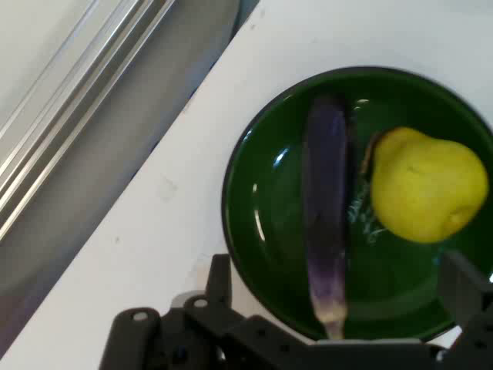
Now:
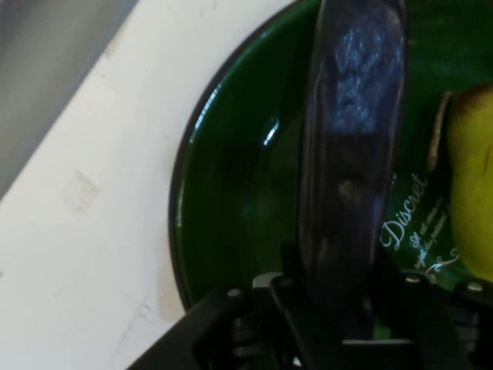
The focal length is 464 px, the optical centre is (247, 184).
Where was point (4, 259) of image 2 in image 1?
[120, 229]
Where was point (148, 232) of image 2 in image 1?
[205, 211]
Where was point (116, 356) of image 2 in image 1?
[185, 285]
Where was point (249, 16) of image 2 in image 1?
[265, 86]
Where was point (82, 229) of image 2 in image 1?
[166, 210]
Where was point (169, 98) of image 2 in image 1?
[219, 133]
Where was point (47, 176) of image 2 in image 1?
[147, 179]
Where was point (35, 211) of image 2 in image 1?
[139, 200]
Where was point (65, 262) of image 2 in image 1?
[156, 230]
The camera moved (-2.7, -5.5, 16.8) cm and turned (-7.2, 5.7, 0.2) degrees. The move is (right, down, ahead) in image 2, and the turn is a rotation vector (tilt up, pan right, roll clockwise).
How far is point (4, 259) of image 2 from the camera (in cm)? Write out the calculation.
Match in image 1: (120, 229)
Lens distortion: small
Without the rotation = (120, 229) rotated by (7.2, -5.7, -0.2) degrees = (70, 172)
Shift in y = 172 - 259 = -87 px
Pixels from centre = 172 - 184 = -12 px
Depth = (focal length × move down - pixels from centre × move ahead) / shift = (464 × (-5.5) - (-12) × 16.8) / (-87) = (-2552 - (-201.6)) / (-87) = -2350.4 / (-87) = 27.0 cm
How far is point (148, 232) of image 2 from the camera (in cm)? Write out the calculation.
Match in image 1: (205, 211)
Lens distortion: small
Without the rotation = (205, 211) rotated by (7.2, -5.7, -0.2) degrees = (158, 153)
Shift in y = 153 - 232 = -79 px
Pixels from centre = 153 - 184 = -31 px
Depth = (focal length × move down - pixels from centre × move ahead) / shift = (464 × (-5.5) - (-31) × 16.8) / (-79) = (-2552 - (-520.8)) / (-79) = -2031.2 / (-79) = 25.7 cm
